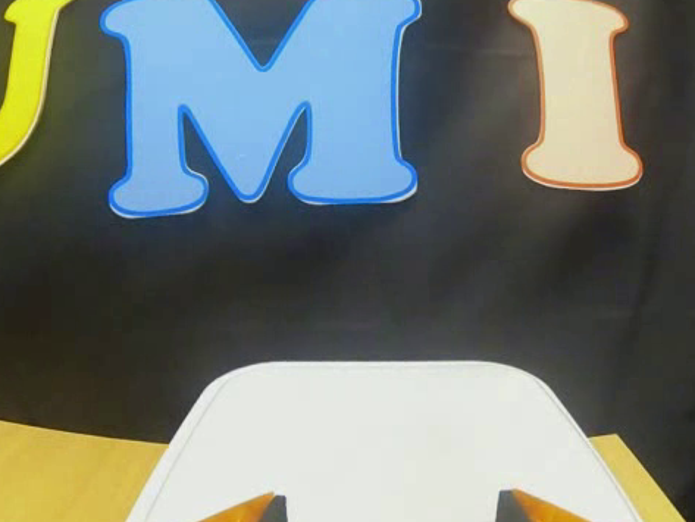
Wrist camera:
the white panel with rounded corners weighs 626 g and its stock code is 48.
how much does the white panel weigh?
626 g

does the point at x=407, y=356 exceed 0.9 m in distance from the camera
no

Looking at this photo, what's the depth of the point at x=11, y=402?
roughly 0.533 m

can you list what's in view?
i can see colorful cut-out letters on a black backdrop, a white panel with rounded corners, some light wood, and two orange gripper tips.

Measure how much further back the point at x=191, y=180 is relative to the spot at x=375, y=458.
roughly 0.295 m

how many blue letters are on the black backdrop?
there is one blue letter.

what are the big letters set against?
a plain black backdrop

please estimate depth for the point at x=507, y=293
roughly 0.514 m

